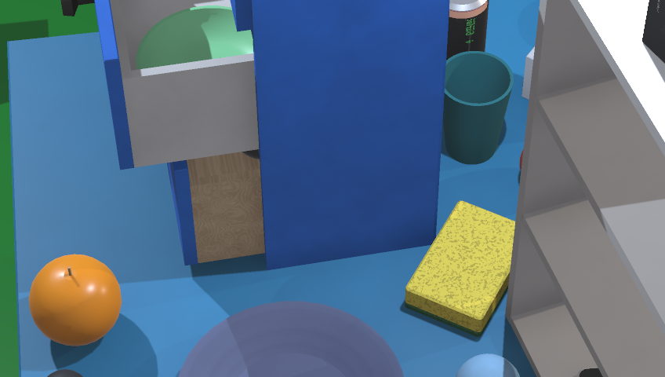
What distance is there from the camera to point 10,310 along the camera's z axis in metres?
2.74

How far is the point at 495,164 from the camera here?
5.703ft

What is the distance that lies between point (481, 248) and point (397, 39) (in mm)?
258

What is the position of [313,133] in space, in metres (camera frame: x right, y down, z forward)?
(-0.016, -0.046, 1.529)

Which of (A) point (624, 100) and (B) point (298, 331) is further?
(B) point (298, 331)

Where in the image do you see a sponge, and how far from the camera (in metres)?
(464, 269), 1.623 metres

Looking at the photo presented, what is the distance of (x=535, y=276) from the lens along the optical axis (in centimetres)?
157.8

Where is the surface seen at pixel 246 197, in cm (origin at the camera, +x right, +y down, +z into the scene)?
(-7.4, 0.8, 159.9)

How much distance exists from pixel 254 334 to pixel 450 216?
21.1 centimetres

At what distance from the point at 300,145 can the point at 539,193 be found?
8.01 inches

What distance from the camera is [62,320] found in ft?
5.12

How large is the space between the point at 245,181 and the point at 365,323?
0.529 feet

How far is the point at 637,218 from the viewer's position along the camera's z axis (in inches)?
51.90

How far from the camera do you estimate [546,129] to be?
1430 millimetres

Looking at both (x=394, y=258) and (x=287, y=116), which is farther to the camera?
(x=394, y=258)

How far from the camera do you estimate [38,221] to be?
1.70 metres

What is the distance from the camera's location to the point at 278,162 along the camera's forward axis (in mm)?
1550

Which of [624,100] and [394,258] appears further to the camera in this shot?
[394,258]
